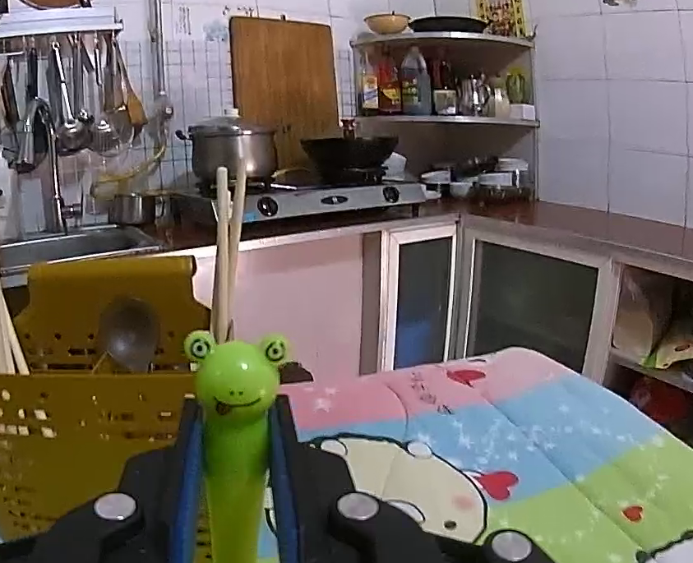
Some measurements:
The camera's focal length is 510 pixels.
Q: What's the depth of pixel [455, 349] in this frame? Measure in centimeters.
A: 169.4 centimeters
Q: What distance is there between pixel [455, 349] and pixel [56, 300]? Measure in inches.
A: 60.7 inches
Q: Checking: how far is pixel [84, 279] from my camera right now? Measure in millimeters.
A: 268 millimeters
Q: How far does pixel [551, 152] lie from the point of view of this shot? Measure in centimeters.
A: 187.7 centimeters
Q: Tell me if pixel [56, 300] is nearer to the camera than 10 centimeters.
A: Nope
